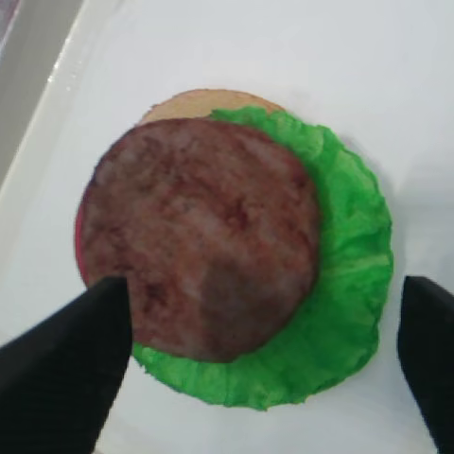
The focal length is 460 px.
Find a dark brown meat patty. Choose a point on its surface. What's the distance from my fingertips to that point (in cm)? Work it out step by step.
Where the fingertips would meet: at (263, 307), depth ≈ 12.2 cm
Dark brown meat patty: at (199, 210), depth ≈ 15.4 cm
Ahead = object depth - fingertip depth = 15.4 - 12.2 = 3.2 cm
Right of the fingertips ≈ -2.2 cm
Down from the fingertips ≈ -2.6 cm
Total distance = √(ahead² + right² + down²) = √(3.2² + (-2.2)² + (-2.6)²) = 4.7 cm
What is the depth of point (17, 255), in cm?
23.2
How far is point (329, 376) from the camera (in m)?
0.178
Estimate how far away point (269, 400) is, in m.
0.184
